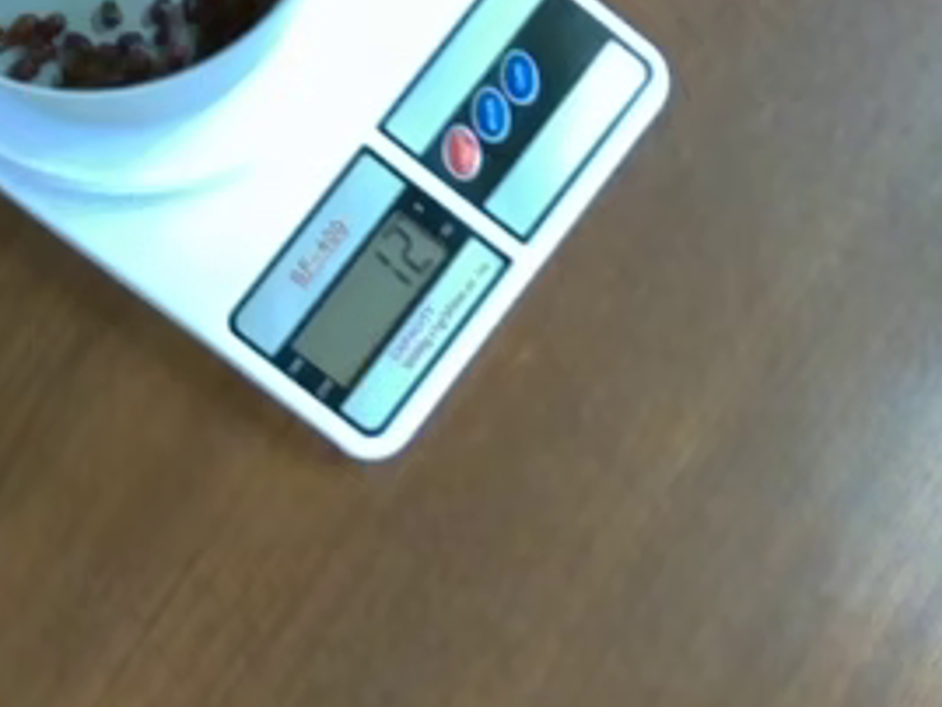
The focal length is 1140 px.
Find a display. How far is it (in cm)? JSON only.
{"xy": [348, 330], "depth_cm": 33.0}
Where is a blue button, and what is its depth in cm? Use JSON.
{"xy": [516, 71], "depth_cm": 33.6}
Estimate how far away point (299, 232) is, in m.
0.33
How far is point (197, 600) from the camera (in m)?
0.34
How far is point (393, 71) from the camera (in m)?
0.33
